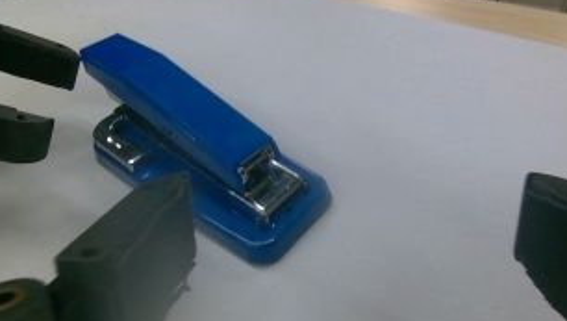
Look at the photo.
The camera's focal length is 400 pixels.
distance camera to the point at (410, 145) ... 8.0 in
estimated depth of the point at (464, 64) ... 9.9 in
the stapler at (195, 149) distance to camera ... 6.7 in
the point at (460, 286) depth value ... 5.7 in
the point at (397, 108) depth value ... 9.0 in
depth gap the point at (367, 69) vs the point at (415, 292) ... 4.5 in
the point at (289, 160) z distance from camera ... 7.5 in
